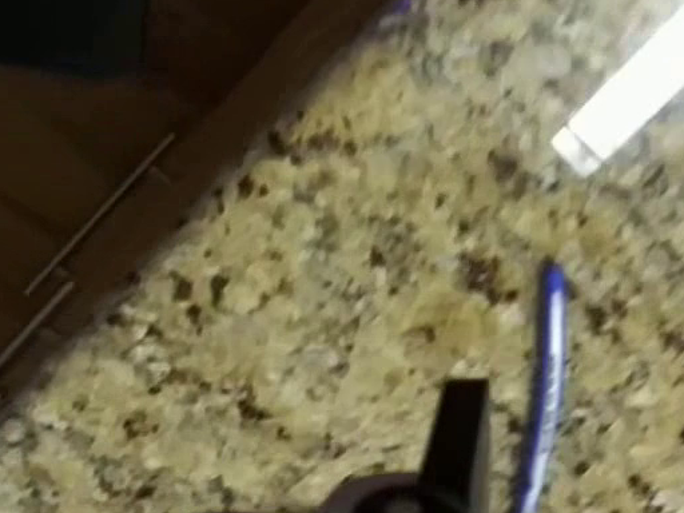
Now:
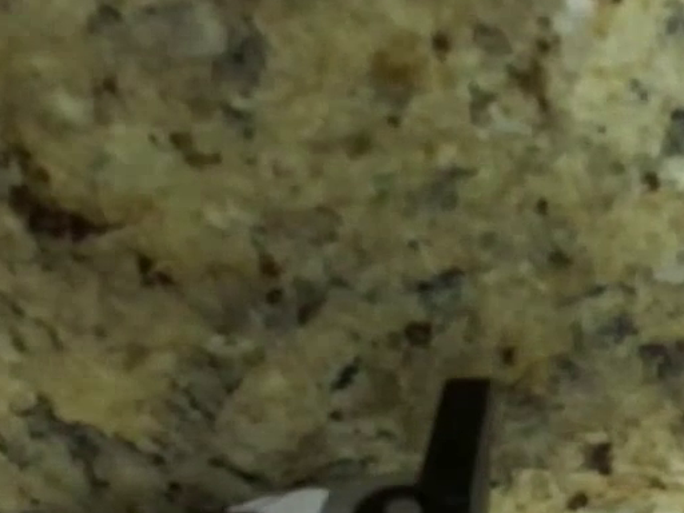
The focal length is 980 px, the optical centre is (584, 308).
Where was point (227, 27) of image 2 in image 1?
[337, 358]
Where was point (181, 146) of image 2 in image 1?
[308, 392]
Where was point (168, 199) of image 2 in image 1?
[297, 409]
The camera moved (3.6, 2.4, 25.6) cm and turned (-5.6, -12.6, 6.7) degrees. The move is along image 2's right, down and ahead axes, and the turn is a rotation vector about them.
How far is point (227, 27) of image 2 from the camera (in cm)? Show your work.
Same point in image 1: (337, 358)
Lens distortion: small
With the camera's turn undone = (337, 358) rotated by (5.6, 12.6, -6.7) degrees = (559, 277)
Parallax in x = 559 − 227 = 332 px
Pixels from centre = 559 − 584 = -25 px
Depth = (focal length × move right − pixels from centre × move ahead) / parallax = (980 × 3.6 − (-25) × 25.6) / 332 = (3528 − (-640)) / 332 = 4168 / 332 = 12.6 cm
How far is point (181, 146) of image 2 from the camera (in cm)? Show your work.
Same point in image 1: (308, 392)
Lens distortion: small
With the camera's turn undone = (308, 392) rotated by (5.6, 12.6, -6.7) degrees = (536, 313)
Parallax in x = 536 − 181 = 355 px
Pixels from centre = 536 − 584 = -48 px
Depth = (focal length × move right − pixels from centre × move ahead) / parallax = (980 × 3.6 − (-48) × 25.6) / 355 = (3528 − (-1228.8)) / 355 = 4756.8 / 355 = 13.4 cm
